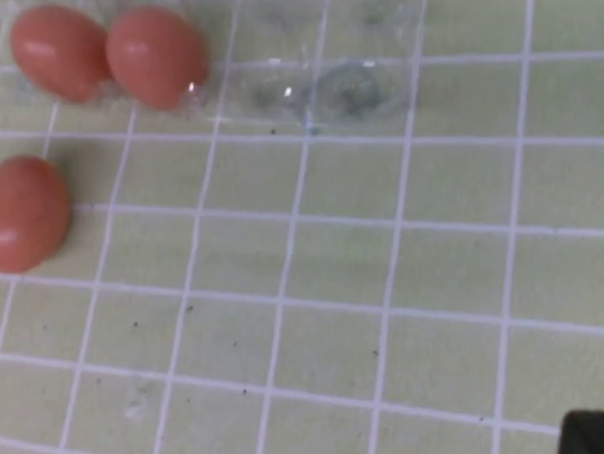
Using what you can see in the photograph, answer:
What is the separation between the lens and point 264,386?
1.074 ft

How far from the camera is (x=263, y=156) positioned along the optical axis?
1.177 feet

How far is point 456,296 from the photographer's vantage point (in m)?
0.312

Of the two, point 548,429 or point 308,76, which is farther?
point 308,76

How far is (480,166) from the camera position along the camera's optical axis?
0.325 m

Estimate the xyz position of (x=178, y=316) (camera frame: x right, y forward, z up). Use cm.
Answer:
(-5.7, 34.9, -4.1)

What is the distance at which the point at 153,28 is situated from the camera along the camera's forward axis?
340 millimetres

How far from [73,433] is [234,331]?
9.1 centimetres

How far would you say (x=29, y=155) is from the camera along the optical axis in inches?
15.80

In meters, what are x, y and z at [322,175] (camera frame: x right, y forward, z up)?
(0.009, 0.347, 0.024)

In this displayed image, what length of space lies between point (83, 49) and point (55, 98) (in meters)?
0.058

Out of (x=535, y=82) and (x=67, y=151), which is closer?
(x=535, y=82)

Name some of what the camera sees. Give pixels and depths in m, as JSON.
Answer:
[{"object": "tray", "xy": [340, 87], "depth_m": 0.356}]

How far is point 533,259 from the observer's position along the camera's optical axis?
0.307 metres

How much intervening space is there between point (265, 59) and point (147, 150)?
0.074m

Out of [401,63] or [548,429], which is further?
[401,63]

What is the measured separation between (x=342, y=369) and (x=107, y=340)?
0.116 m

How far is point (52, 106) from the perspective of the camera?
40.4 centimetres
